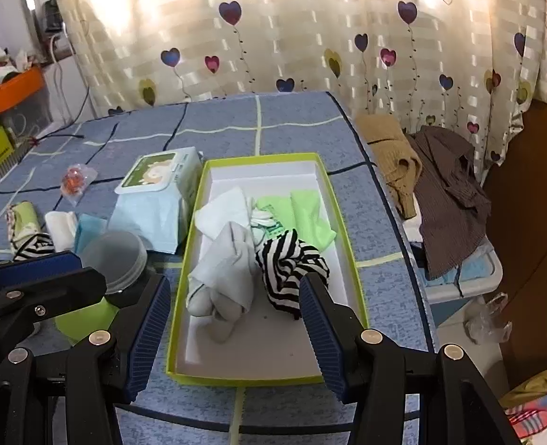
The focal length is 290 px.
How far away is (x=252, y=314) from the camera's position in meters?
0.255

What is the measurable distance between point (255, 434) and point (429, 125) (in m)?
0.915

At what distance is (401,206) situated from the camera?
55.6 cm

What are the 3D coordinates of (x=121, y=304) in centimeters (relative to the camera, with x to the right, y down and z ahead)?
(-13.5, 7.8, 23.3)

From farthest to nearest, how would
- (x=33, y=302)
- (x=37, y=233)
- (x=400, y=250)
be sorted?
1. (x=37, y=233)
2. (x=400, y=250)
3. (x=33, y=302)

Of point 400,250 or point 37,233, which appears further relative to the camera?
point 37,233

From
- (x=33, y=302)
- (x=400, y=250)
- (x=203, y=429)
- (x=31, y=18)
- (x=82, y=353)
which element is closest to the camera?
(x=82, y=353)

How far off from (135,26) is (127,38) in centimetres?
3.8

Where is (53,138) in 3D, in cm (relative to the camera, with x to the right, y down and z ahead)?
(-57.8, -21.9, 59.2)

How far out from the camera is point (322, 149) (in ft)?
1.439

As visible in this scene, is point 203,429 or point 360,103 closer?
point 203,429

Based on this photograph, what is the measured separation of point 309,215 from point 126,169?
1.055ft

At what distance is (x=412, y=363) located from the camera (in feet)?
0.240

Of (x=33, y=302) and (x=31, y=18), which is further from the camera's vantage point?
(x=31, y=18)

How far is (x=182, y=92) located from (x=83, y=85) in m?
0.369

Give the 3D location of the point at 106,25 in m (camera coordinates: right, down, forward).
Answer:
(-0.397, -0.487, 0.513)

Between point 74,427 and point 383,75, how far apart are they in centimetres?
83.7

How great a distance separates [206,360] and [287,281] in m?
0.095

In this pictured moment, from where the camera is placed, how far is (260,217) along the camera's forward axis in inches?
12.04

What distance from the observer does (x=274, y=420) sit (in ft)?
0.610

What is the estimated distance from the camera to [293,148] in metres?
0.449

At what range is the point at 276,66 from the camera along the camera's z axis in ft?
2.104

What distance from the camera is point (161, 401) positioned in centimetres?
19.3
